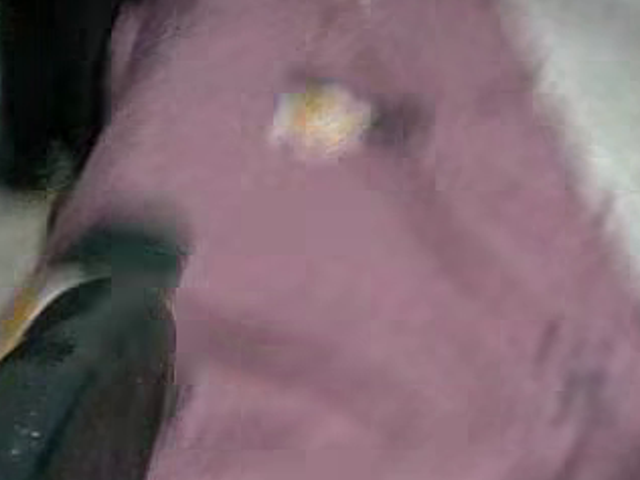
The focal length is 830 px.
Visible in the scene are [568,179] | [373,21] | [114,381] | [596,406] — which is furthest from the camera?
[373,21]

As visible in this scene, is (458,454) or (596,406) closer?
(458,454)

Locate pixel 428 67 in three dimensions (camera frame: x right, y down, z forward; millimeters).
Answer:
(120, -188, 906)

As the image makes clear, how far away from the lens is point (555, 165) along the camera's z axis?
2.425 feet

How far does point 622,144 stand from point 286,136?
441 millimetres

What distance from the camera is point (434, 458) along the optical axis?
0.325 m

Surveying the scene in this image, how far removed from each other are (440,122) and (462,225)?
184 mm

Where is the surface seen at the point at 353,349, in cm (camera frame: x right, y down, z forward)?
(1.9, 6.0, 44.7)

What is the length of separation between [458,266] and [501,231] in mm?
74

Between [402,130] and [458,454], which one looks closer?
[458,454]

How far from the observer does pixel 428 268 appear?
55.2 cm

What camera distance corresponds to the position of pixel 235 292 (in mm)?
480

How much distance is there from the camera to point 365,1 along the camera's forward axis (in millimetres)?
1061

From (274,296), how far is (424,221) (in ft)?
0.567

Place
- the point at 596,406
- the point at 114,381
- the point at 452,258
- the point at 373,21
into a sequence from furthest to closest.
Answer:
the point at 373,21
the point at 452,258
the point at 596,406
the point at 114,381

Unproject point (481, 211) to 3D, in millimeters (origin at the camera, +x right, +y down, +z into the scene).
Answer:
(127, -22, 640)

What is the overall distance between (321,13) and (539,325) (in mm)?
581

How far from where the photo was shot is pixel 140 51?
1135 millimetres

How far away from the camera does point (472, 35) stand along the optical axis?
1.049m

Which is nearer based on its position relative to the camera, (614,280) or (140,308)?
(140,308)

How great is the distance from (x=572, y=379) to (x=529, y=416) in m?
0.051

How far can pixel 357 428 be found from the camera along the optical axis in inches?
15.54

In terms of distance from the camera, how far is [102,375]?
76mm
